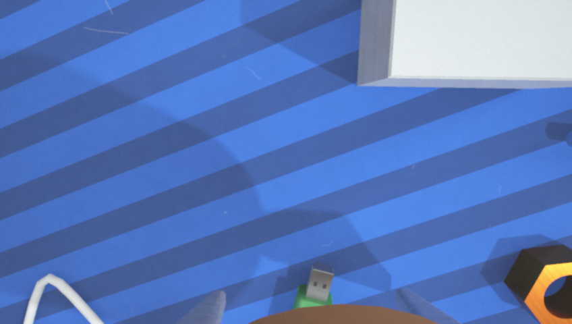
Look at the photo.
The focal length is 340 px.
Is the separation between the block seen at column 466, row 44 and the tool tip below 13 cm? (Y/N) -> Y
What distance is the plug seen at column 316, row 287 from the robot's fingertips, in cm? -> I'd put it at 0.5 cm.
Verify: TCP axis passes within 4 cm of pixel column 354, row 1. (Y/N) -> N
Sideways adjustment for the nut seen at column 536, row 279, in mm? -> 78 mm to the right or so.
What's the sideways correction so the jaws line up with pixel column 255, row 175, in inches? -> 0.8 in to the left or so.
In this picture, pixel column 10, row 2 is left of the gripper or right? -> Left, as far as I can tell.
